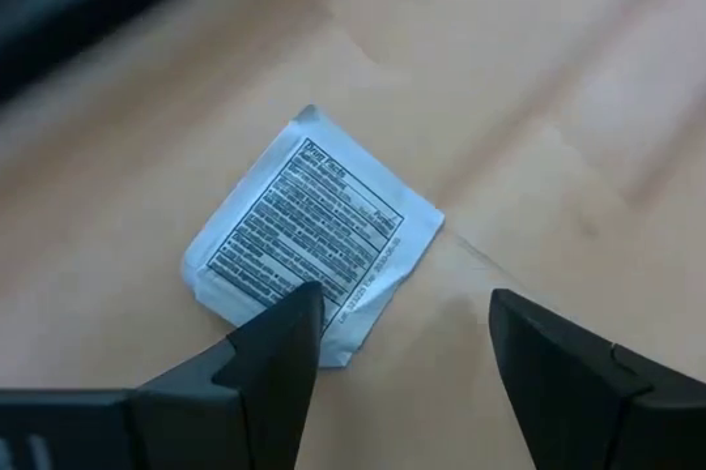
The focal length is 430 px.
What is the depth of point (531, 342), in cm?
8.5
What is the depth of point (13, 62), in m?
0.10
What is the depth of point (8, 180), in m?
0.10
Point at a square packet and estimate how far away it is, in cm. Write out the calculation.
Pixel: (310, 235)
Endpoints: (235, 187), (387, 301)
Size in pixels = √((387 − 235)² + (301 − 187)²) = 190 px
True size ≈ 4.6 cm
Distance from the camera = focal length × true size / size in pixels = 430 × 4.6 / 190 = 10.4 cm
